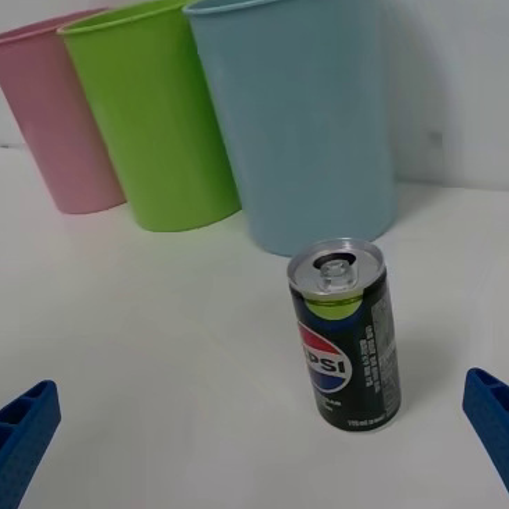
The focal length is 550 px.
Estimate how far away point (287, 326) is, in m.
0.416
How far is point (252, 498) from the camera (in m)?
0.295
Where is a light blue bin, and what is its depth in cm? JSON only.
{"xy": [298, 104], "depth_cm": 42.2}
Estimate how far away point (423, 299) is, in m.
0.410
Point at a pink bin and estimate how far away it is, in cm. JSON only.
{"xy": [54, 124], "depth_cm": 63.3}
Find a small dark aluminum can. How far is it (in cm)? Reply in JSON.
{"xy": [345, 333], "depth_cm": 28.1}
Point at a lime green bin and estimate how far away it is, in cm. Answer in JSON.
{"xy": [162, 110], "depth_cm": 52.5}
